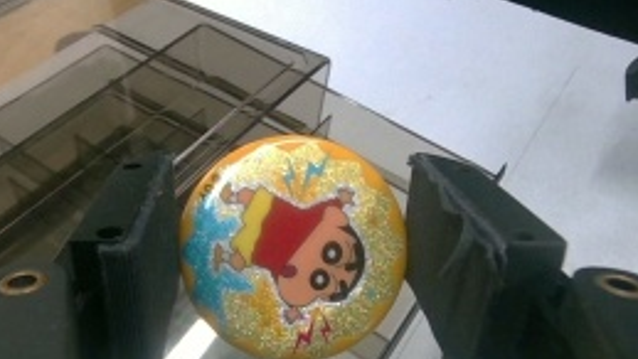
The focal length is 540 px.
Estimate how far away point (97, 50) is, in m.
0.280
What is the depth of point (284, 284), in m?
0.094
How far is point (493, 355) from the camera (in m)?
0.083
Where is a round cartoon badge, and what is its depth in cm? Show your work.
Location: (294, 222)
Edges: (183, 248), (405, 248)
Span in pixels = 405 − 183 = 222 px
True span ≈ 4.1 cm
Distance from the camera = focal length × true span ÷ span in pixels = 540 × 4.1 ÷ 222 = 10.0 cm
